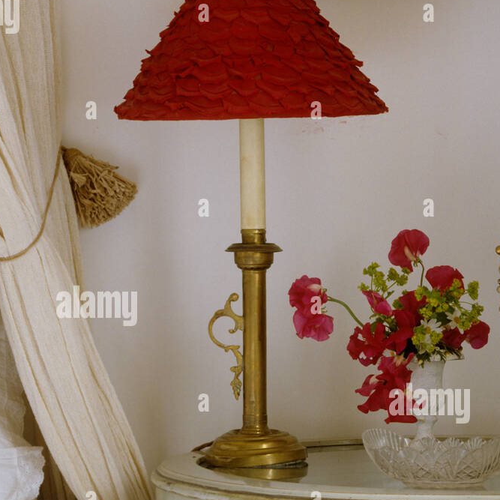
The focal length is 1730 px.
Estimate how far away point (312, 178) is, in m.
2.131
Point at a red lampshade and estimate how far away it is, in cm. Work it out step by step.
Pixel: (249, 57)
Edges: (142, 61), (354, 57)
Size in pixels = √((354 − 142)² + (61 − 57)²) = 212 px
Physical size ≈ 22.1 cm
Distance = focal length × physical size / size in pixels = 1730 × 22.1 / 212 = 180.3 cm
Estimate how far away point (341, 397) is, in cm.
216.1
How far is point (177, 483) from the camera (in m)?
1.823
